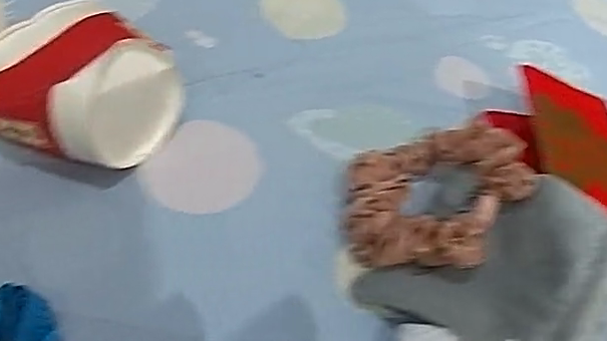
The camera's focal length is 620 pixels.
Question: Would cropping away the right half of the photo leave the paper cup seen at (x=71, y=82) in it?
Answer: yes

Question: If some code reports x(the paper cup) > x(the brown hair scrunchie) for this photo, which way across the image, left or right, does its x-axis run?
Answer: left

